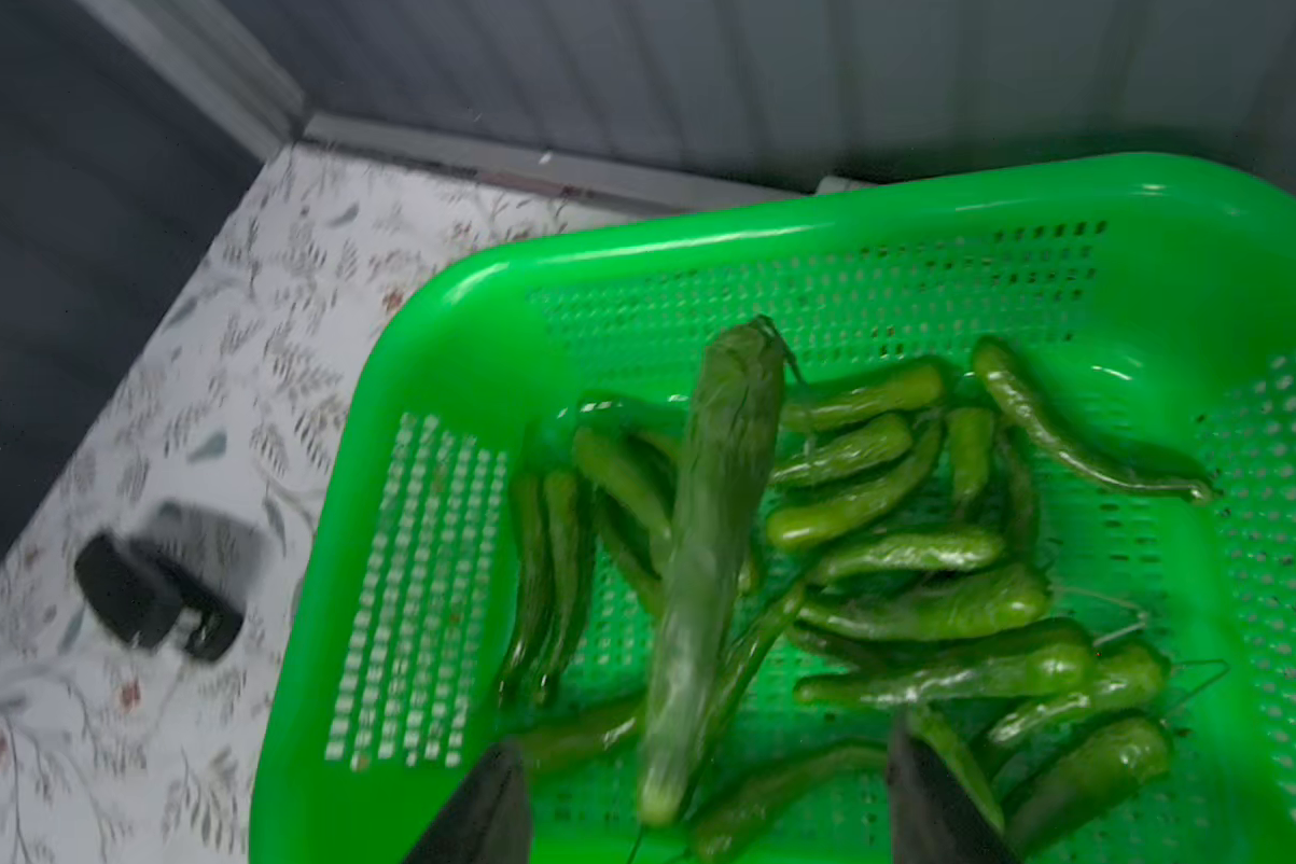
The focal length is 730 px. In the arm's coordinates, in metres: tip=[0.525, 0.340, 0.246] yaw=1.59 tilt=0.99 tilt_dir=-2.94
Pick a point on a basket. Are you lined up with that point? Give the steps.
Basket: pixel (835, 209)
Where the gripper would land if it went straight down: (867, 792)
Error right in the picture ≈ 0.013 m (as if seen from straight overhead; perspective puts the point's pixel left of the landing spot)
Error up in the picture ≈ 0.191 m
Picture right, in the arm's axes = (cos(yaw), sin(yaw)) = (cos(1.59), sin(1.59)) = (-0.019, 1.000)
Picture up, in the arm's axes = (-sin(yaw), cos(yaw)) = (-1.000, -0.019)
Move = error right · picture right + error up · picture up = 0.013 · (-0.019, 1.000) + 0.191 · (-1.000, -0.019) = (-0.191, 0.009) m
New position = tip + move = (0.525, 0.340) + (-0.191, 0.009) = (0.334, 0.349) m
Length of the move = √((-0.191)² + 0.009²) = 0.191 m
Lined up (within 0.02 m)? 0.191 ≥ 0.02, so no
